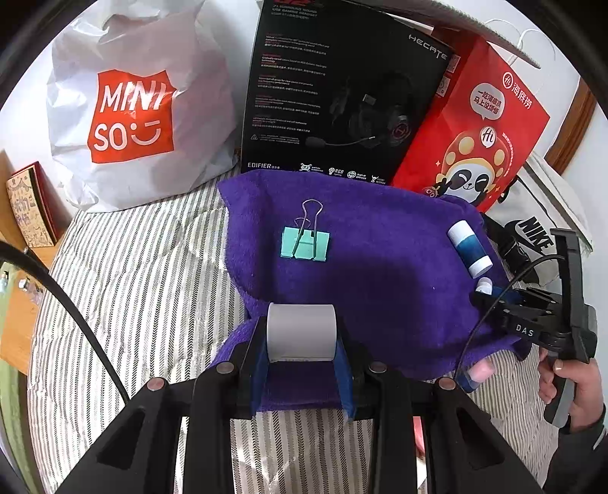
**I want the one farther from the camera, the striped bedcover at pixel [144, 273] or the Miniso bag at pixel [140, 108]. Use a full sentence.**
Checking the striped bedcover at pixel [144, 273] against the Miniso bag at pixel [140, 108], the farther from the camera turns out to be the striped bedcover.

**From this photo, how wide is the white cylinder at pixel [300, 333]? Round it. Use a full sentence.**
In reality, the white cylinder at pixel [300, 333] is 3 centimetres wide.

**Work out whether the purple cloth at pixel [393, 275] or the white cylinder at pixel [300, 333] is the more distant one. Use a full sentence.**
Checking the purple cloth at pixel [393, 275] against the white cylinder at pixel [300, 333], the farther from the camera turns out to be the purple cloth.

